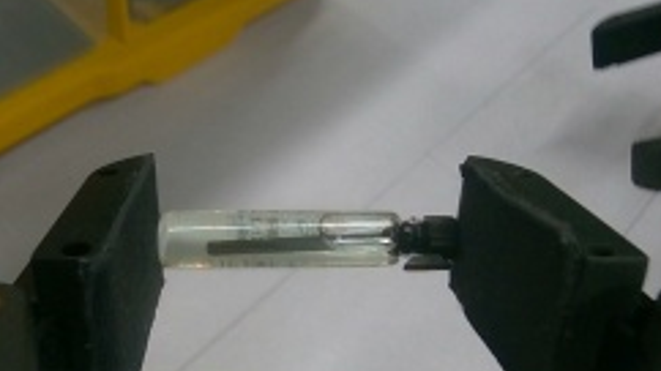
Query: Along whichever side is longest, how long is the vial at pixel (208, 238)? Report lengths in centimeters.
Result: 4.7 centimetres.
